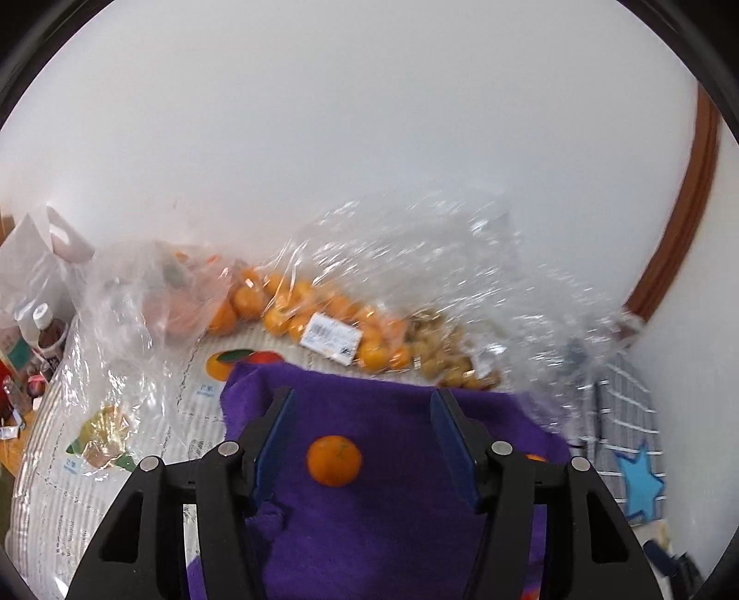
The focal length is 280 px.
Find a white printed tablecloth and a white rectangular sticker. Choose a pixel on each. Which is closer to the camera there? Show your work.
White printed tablecloth: pixel (158, 425), depth ≈ 18.9 cm
White rectangular sticker: pixel (330, 340), depth ≈ 29.3 cm
Comparison: 18.9 < 29.3
Closer: white printed tablecloth
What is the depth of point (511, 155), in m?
0.285
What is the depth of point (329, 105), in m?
0.246
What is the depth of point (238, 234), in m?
0.334
